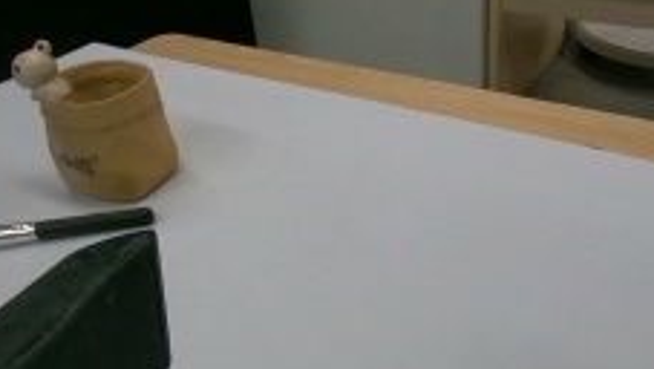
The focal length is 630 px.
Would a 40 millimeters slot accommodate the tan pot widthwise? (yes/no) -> no
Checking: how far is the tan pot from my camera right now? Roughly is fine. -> 395 millimeters
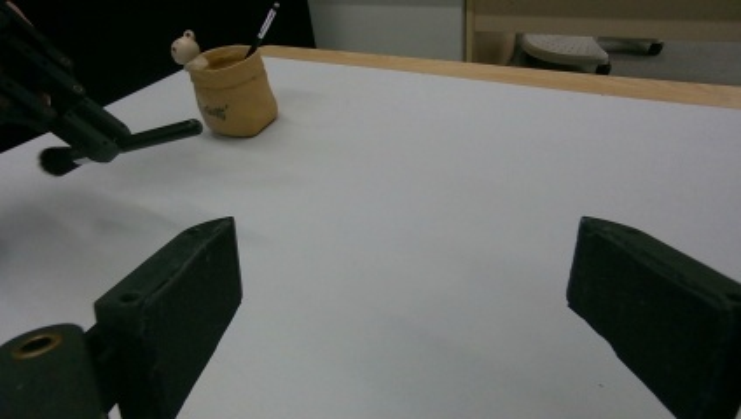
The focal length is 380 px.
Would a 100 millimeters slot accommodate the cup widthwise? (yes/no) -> yes
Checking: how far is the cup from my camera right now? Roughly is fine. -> 388 millimeters
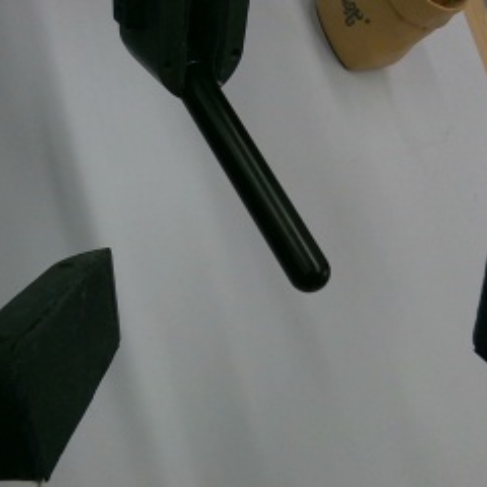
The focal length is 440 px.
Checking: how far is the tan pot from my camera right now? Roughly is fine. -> 301 millimeters
